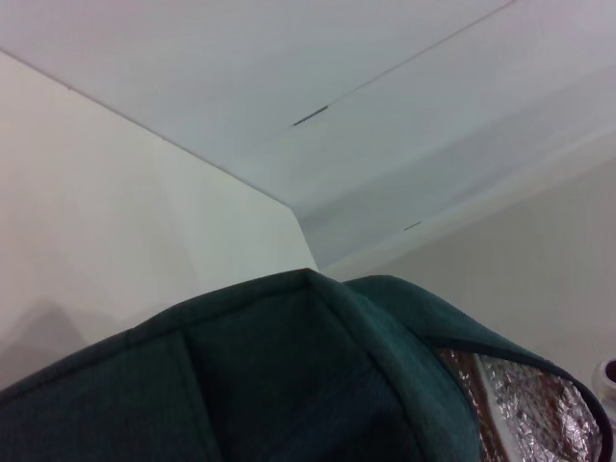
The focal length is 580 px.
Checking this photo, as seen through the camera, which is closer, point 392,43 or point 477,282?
point 392,43

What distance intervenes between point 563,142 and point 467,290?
0.456 metres

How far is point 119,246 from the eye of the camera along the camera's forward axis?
1.355 ft

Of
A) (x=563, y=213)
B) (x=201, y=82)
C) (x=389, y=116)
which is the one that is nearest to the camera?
(x=201, y=82)

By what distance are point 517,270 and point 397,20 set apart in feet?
3.290

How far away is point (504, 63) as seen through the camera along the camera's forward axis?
26.93 inches

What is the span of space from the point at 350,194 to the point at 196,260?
17.84 inches

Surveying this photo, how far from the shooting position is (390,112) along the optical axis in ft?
2.275

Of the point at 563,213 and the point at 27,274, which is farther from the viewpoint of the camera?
the point at 563,213

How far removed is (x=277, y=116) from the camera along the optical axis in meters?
0.601

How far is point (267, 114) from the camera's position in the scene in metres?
0.589

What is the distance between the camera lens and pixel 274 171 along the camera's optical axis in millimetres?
732

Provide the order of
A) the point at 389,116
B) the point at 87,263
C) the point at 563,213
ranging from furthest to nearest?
the point at 563,213 → the point at 389,116 → the point at 87,263

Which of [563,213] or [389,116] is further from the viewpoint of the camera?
[563,213]

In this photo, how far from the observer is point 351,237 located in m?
1.167

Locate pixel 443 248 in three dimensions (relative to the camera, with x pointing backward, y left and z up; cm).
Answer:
(-145.5, -34.9, -3.8)

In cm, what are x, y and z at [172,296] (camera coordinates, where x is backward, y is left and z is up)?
(-45.0, 9.9, -4.9)

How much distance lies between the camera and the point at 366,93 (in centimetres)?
62.8

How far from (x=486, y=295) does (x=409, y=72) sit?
911mm

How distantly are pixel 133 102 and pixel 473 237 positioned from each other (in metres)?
1.099

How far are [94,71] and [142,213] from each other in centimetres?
11.0

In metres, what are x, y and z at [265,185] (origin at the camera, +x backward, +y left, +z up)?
(-0.760, 0.048, 0.063)

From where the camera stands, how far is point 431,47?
58.7cm
